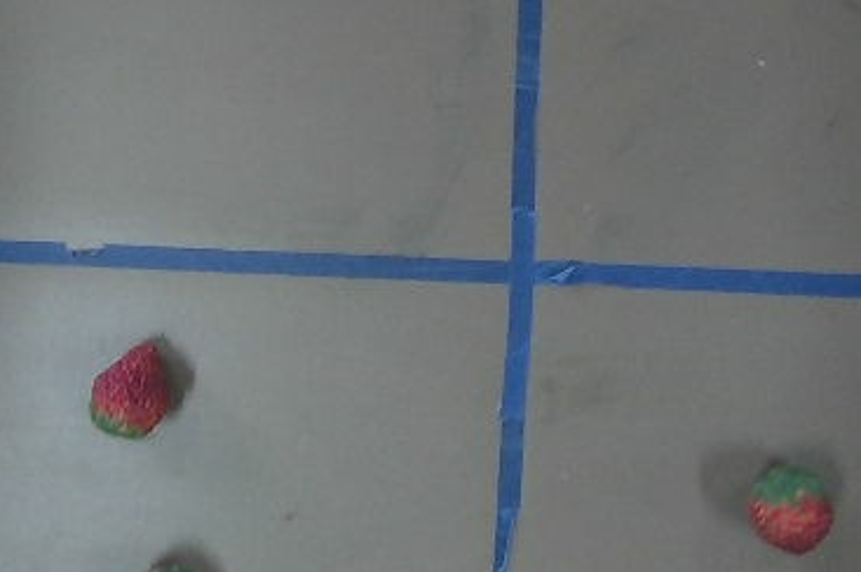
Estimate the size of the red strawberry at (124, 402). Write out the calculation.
True size ~ 3.6 cm
Edges: (100, 428), (164, 363)
Size in the image = sqrt((164 - 100)**2 + (428 - 363)**2) = 91 px
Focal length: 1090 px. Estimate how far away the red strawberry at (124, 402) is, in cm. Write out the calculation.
Distance = focal length * true size / size in the image = 1090 * 3.6 / 91 = 43.1 cm
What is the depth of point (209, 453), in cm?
46.1
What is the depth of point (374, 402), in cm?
45.7
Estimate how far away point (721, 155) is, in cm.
44.5
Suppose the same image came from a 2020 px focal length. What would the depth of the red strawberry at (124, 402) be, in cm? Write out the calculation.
Distance = focal length * true size / size in the image = 2020 * 3.6 / 91 = 79.9 cm
